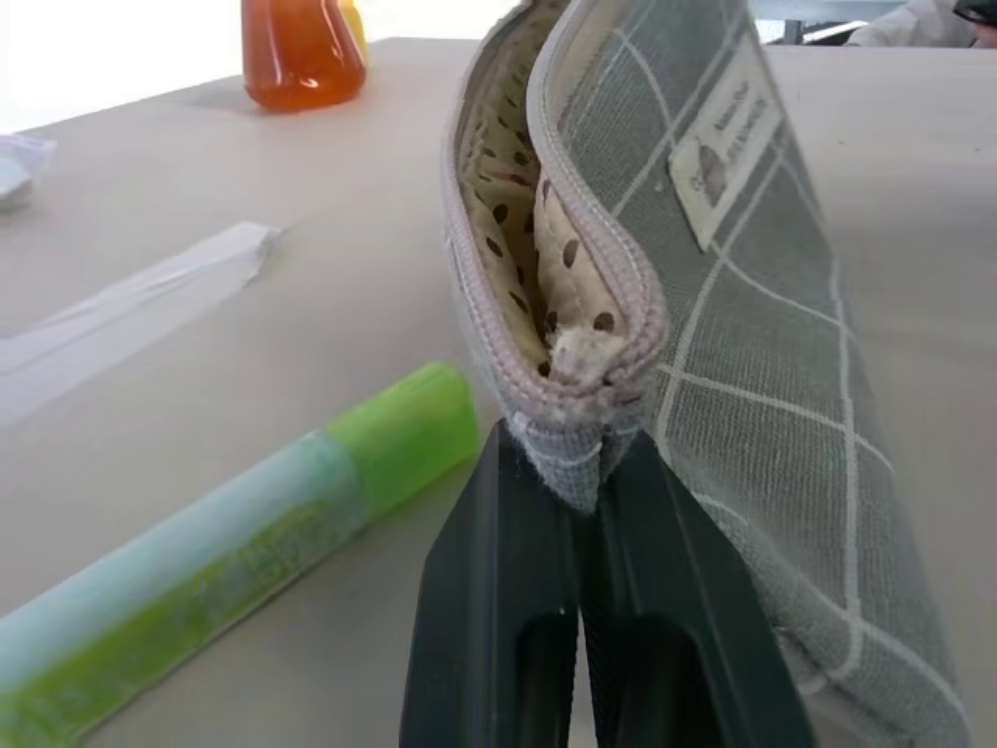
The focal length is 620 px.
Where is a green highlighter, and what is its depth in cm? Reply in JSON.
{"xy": [91, 642], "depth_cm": 10.8}
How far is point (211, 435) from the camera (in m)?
0.169
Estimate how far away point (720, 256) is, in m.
0.151
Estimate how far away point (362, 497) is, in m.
0.136
